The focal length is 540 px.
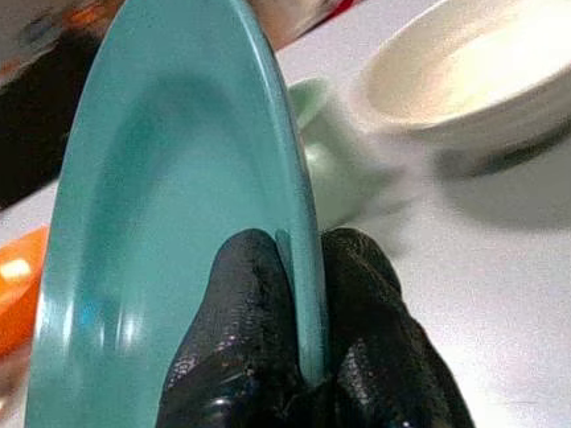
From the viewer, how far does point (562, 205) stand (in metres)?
0.277

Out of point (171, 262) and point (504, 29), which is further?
point (504, 29)

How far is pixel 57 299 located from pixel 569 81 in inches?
10.18

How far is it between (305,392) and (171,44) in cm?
11.1

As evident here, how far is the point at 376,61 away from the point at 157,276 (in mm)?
273

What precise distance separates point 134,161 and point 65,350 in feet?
0.287

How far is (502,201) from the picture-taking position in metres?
0.301

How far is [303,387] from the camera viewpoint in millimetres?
63

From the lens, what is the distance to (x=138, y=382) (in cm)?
19.1

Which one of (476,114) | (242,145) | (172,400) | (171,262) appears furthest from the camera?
(476,114)

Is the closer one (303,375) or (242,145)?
(303,375)

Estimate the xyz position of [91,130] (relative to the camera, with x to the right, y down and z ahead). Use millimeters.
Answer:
(-75, -32, 201)

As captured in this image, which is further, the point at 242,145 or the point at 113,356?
the point at 113,356

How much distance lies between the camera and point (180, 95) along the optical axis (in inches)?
6.13

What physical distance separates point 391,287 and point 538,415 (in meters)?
0.171

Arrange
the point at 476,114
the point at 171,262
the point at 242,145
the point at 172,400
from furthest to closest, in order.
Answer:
the point at 476,114 → the point at 171,262 → the point at 242,145 → the point at 172,400

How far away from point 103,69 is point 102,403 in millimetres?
125

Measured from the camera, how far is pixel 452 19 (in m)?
0.378

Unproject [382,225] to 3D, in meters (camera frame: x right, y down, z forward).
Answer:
(0.061, 0.007, 0.344)

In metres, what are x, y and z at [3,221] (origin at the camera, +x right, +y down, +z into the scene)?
(-0.571, 0.015, 1.046)

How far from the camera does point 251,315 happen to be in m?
0.067

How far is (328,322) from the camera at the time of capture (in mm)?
67

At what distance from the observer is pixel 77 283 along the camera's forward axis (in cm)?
22.0
